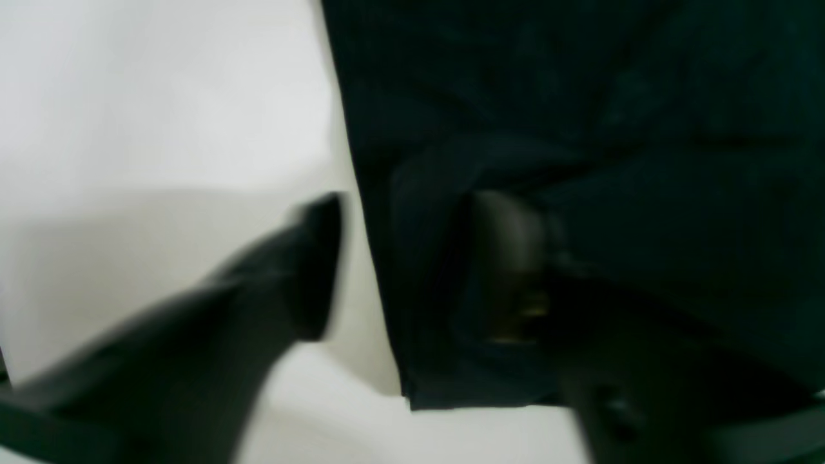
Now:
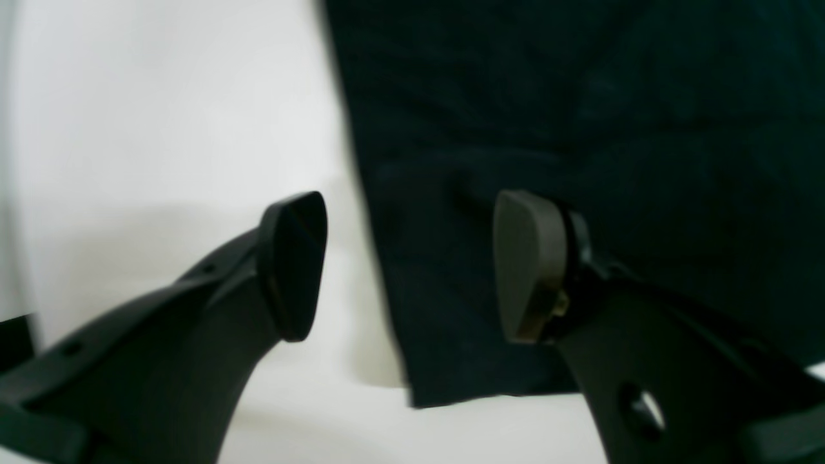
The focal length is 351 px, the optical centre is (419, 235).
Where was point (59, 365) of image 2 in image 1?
on the gripper
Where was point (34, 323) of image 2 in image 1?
out of view
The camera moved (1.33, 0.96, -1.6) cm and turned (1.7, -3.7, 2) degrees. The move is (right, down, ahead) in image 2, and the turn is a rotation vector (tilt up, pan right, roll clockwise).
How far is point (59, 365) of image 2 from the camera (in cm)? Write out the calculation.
Match in image 1: it moves with the camera, so can't triangulate
Depth: about 5.0 cm
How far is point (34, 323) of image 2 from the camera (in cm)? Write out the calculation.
Match in image 1: out of view, so can't triangulate
Depth: about 25.5 cm
